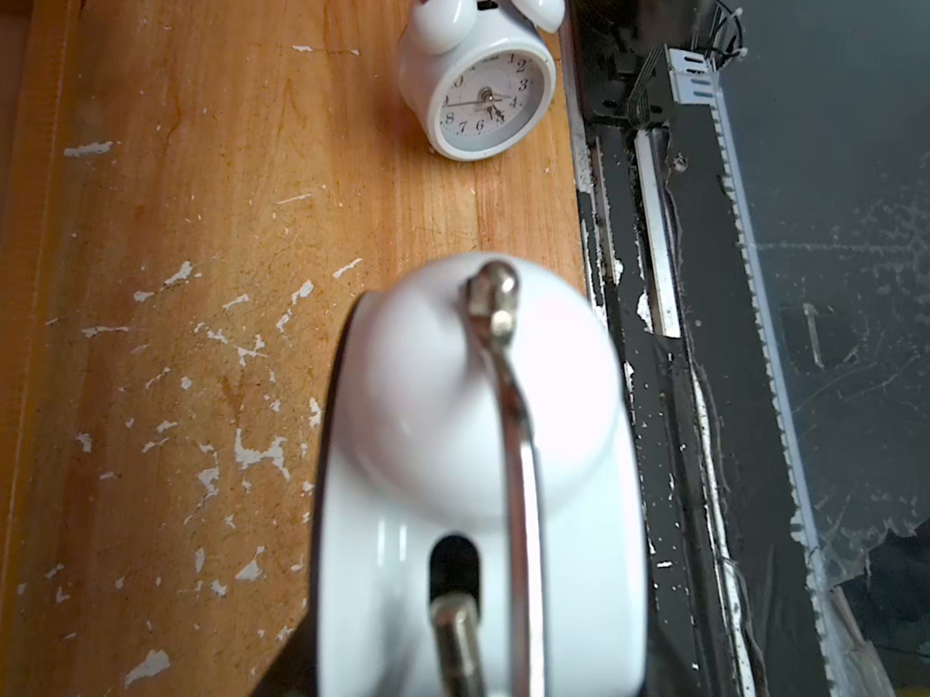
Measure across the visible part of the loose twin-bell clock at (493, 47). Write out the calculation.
Actual size ≈ 8.0 cm
Edge pixels: (402, 36), (551, 54)
Size in the image = √((551 - 402)² + (54 - 36)²) = 150 px
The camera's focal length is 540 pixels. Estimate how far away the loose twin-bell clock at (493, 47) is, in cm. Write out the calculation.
Depth = focal length × actual size / size in the image = 540 × 8.0 / 150 = 28.8 cm
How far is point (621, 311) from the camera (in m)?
0.342
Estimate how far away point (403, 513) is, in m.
0.066
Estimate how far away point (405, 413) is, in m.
0.063
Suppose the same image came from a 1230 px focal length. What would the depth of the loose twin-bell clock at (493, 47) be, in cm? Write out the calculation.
Depth = focal length × actual size / size in the image = 1230 × 8.0 / 150 = 65.6 cm
